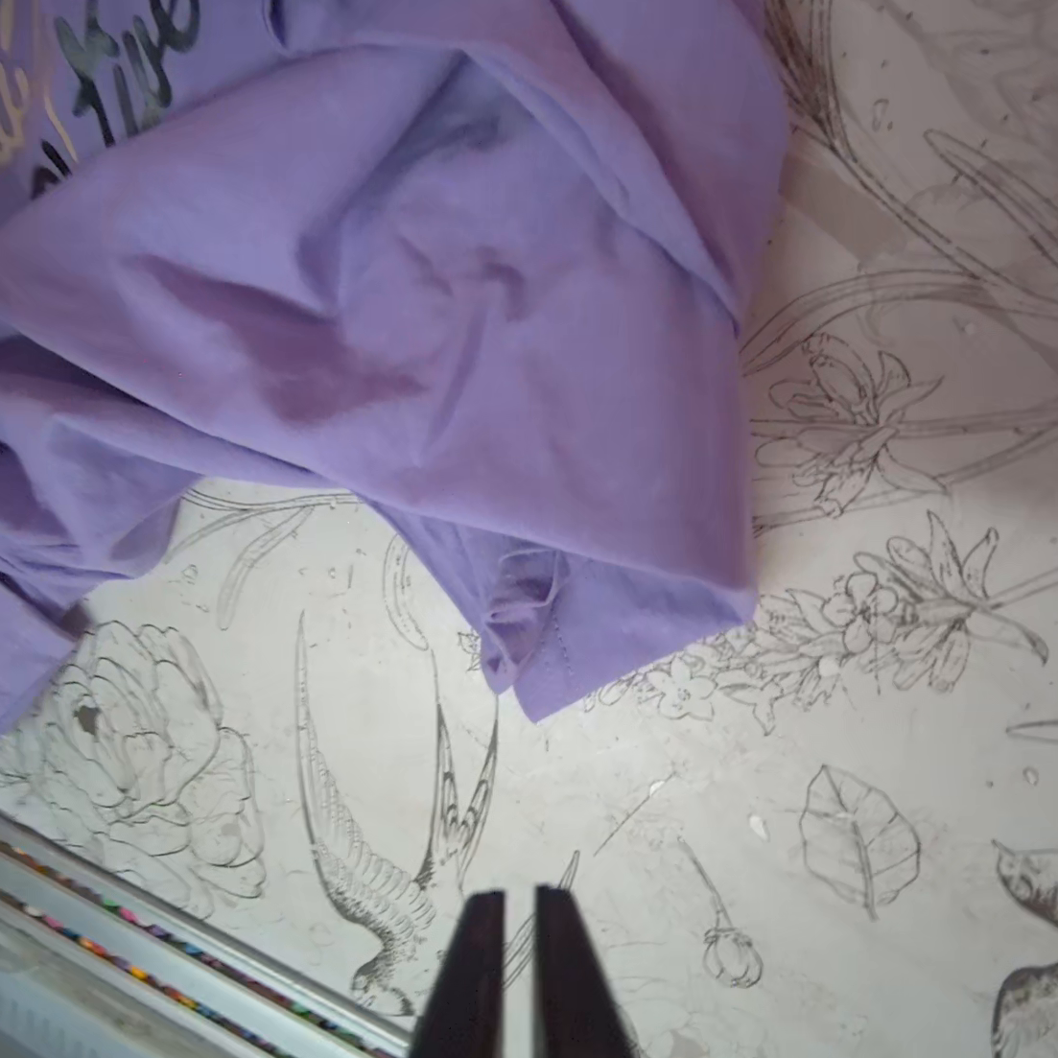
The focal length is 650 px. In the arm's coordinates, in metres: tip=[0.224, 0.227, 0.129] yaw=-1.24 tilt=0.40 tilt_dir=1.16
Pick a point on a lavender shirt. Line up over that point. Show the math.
Lavender shirt: at (366, 328)
Where the gripper would land: (625, 669)
Gap right in the image ≈ -0.073 m
Gap up in the image ≈ 0.093 m
Image right, in the arm's axes = (cos(yaw), sin(yaw)) = (cos(-1.24), sin(-1.24)) = (0.325, -0.946)
Image up, in the arm's axes = (-sin(yaw), cos(yaw)) = (0.946, 0.325)
Move = gap right × image right + gap up × image up = -0.073 × (0.325, -0.946) + 0.093 × (0.946, 0.325) = (0.064, 0.099) m
Target = tip + move = (0.224, 0.227) + (0.064, 0.099) = (0.288, 0.326) m
Distance to move = √(0.064² + 0.099²) = 0.118 m
Lined up before the move (within 0.02 m)? 0.118 ≥ 0.02, so no
